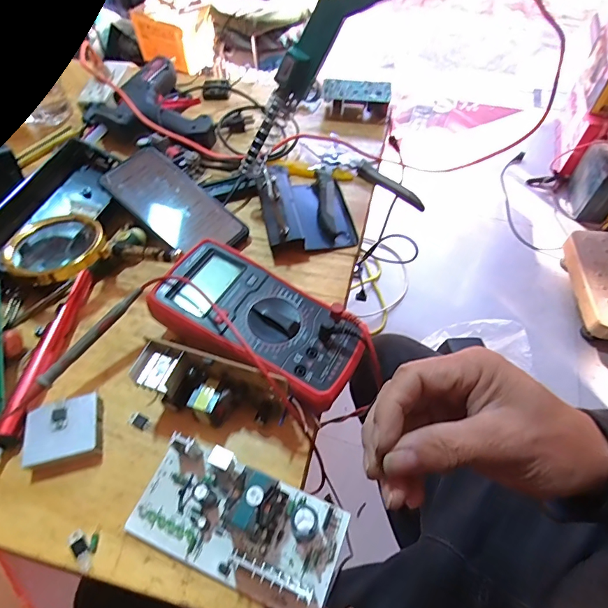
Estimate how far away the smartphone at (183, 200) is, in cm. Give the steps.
Edge pixels: (131, 155), (239, 247)
Actual size across the line of sight ≈ 15.6 cm
Size in pixels = √((239 − 131)² + (247 − 155)²) = 142 px
Focal length ≈ 410 px
Distance from the camera = focal length × actual size ÷ size in pixels = 410 × 15.6 ÷ 142 = 45.0 cm
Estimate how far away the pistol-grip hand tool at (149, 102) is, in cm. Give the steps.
Edge pixels: (84, 119), (212, 119)
Actual size across the line of sight ≈ 17.1 cm
Size in pixels = 212 − 84 = 128 px
Distance from the camera = focal length × actual size ÷ size in pixels = 410 × 17.1 ÷ 128 = 54.8 cm
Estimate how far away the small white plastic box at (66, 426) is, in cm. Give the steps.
Edge pixels: (23, 441), (102, 420)
Actual size across the line of sight ≈ 6.5 cm
Size in pixels = √((102 − 23)² + (441 − 420)²) = 82 px
Distance from the camera = focal length × actual size ÷ size in pixels = 410 × 6.5 ÷ 82 = 32.5 cm
